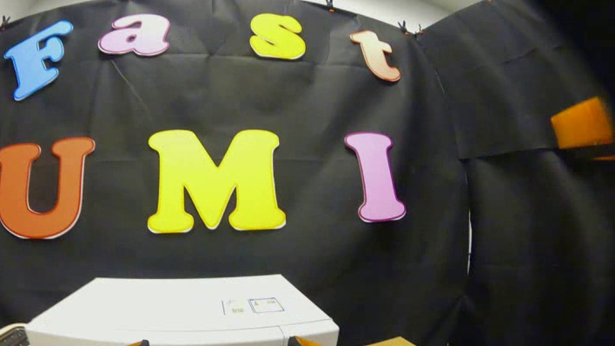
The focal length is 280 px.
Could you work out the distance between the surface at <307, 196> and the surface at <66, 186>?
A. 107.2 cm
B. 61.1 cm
B
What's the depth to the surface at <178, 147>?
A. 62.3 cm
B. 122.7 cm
A
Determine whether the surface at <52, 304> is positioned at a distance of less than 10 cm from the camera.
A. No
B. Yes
A
